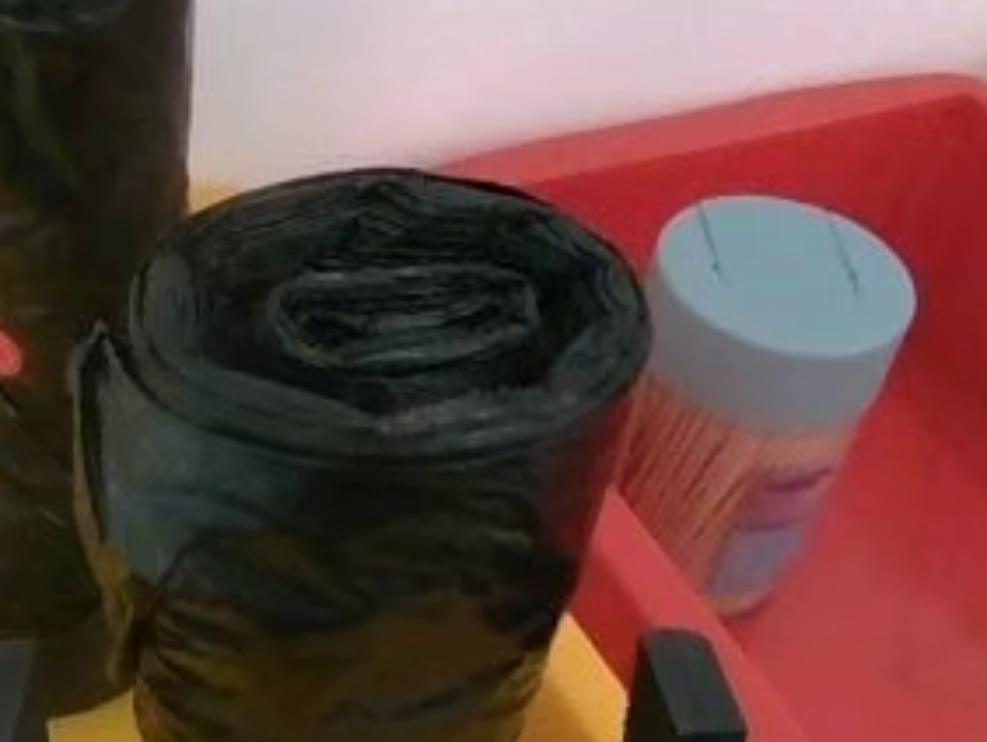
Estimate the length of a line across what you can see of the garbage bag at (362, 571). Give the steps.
Actual span ≈ 5.0 cm
Edges: (95, 595), (583, 552)
Apparent span = sqrt((583 - 95)^2 + (595 - 552)^2) = 490 px
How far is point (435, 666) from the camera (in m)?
0.134
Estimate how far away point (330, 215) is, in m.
0.133
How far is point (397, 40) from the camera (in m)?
0.288
